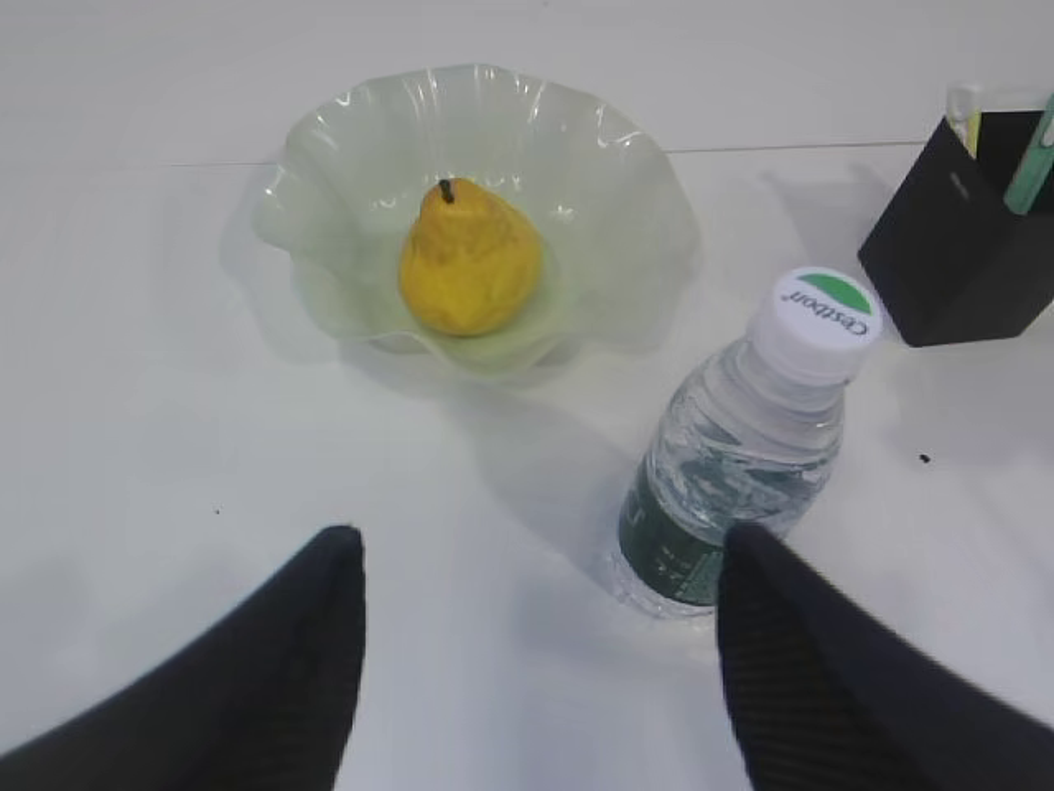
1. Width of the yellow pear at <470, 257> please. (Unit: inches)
roughly 2.7 in
